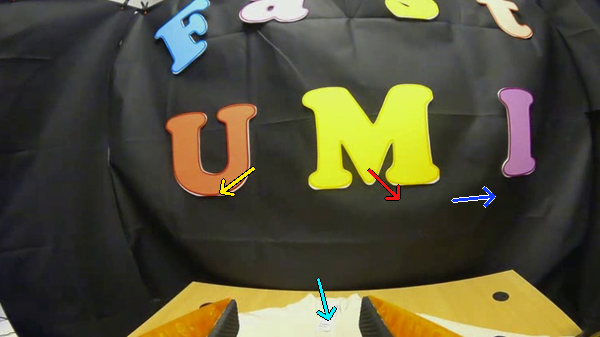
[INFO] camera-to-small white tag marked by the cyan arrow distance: 20.3 in.
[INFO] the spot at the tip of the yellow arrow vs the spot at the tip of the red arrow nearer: The spot at the tip of the red arrow.
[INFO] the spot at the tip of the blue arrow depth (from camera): 22.6 in.
